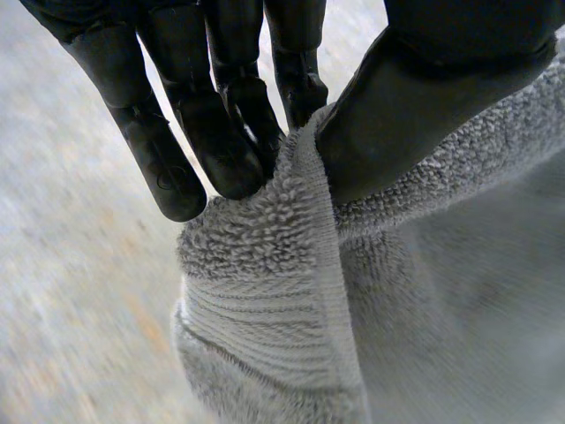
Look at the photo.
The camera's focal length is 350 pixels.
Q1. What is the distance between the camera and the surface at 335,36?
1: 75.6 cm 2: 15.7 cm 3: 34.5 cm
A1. 1: 75.6 cm

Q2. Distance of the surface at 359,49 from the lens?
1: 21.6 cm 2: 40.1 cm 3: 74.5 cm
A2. 3: 74.5 cm

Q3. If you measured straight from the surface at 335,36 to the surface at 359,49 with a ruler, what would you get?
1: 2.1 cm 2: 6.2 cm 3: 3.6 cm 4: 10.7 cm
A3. 2: 6.2 cm

